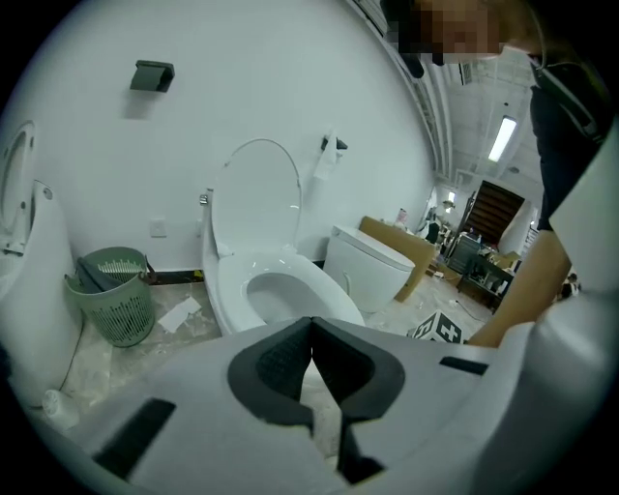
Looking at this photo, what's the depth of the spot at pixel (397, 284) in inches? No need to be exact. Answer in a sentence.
The range from the camera to the spot at pixel (397, 284) is 36 in.
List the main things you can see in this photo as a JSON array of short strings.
["toilets", "basket", "toilet paper", "cardboard", "ceiling light", "person", "gripper", "wall outlet"]
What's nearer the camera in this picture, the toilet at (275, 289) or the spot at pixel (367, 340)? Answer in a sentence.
Weighing the toilet at (275, 289) against the spot at pixel (367, 340) for camera distance, the nearer is the spot at pixel (367, 340).
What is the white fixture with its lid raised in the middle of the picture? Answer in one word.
Toilet
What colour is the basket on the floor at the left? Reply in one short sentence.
The basket is green.
